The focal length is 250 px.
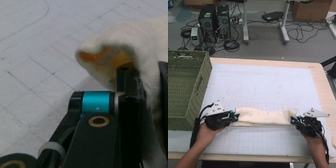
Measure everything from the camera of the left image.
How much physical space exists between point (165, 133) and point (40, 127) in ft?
0.278

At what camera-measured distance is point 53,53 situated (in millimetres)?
197

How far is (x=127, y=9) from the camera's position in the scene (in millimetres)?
244

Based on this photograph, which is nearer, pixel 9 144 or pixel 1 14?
pixel 9 144

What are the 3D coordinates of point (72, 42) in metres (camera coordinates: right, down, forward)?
(-0.009, -0.034, 0.207)

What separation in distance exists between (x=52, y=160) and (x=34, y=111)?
101mm

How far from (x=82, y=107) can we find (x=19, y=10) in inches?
6.97

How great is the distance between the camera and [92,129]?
69mm

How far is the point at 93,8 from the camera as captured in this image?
0.796ft

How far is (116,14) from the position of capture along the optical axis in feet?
0.781

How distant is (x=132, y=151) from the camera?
0.082m

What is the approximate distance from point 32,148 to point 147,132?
0.077 meters

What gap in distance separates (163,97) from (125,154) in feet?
0.088

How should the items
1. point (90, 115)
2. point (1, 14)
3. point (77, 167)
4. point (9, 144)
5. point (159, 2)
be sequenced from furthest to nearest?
point (159, 2)
point (1, 14)
point (9, 144)
point (90, 115)
point (77, 167)

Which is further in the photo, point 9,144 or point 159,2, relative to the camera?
point 159,2

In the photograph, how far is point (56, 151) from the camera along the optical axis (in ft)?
0.220

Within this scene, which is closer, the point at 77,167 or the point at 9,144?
the point at 77,167

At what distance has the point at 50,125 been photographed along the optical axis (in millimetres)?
155

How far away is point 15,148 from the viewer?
0.145 m

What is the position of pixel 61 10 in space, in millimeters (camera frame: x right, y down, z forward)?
(-20, -70, 239)

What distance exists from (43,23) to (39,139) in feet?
0.376

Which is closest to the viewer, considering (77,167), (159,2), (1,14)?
(77,167)

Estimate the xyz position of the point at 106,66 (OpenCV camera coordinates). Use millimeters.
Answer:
(12, -9, 130)
